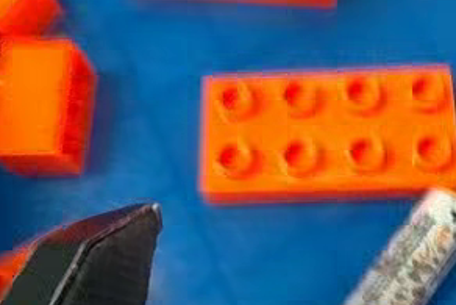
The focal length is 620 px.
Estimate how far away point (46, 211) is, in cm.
15.8
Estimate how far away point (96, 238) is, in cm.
8.0
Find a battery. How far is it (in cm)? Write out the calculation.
Position in the image: (403, 277)
Edge pixels: (374, 263), (427, 301)
Size in the image = sqrt((427 - 374)**2 + (301 - 263)**2) = 65 px
Physical size ~ 1.4 cm
Depth = focal length * physical size / size in the image = 620 * 1.4 / 65 = 13.4 cm
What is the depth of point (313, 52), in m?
0.17
